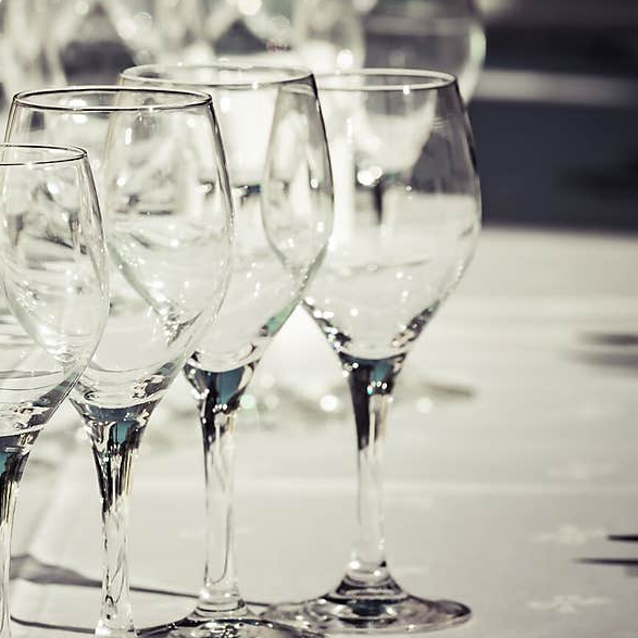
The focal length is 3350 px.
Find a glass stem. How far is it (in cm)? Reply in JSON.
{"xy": [115, 536], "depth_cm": 108.6}
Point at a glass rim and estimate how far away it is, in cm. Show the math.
Pixel: (105, 89)
Endpoints: (13, 99), (211, 99)
Size in pixels = 211 - 13 = 198 px
Real size ~ 6.4 cm
Distance = focal length * real size / size in pixels = 3350 * 6.4 / 198 = 108.3 cm
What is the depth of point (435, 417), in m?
1.44
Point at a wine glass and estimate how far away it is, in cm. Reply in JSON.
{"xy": [142, 324], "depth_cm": 106.9}
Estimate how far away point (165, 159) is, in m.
1.07
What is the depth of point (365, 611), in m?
1.15
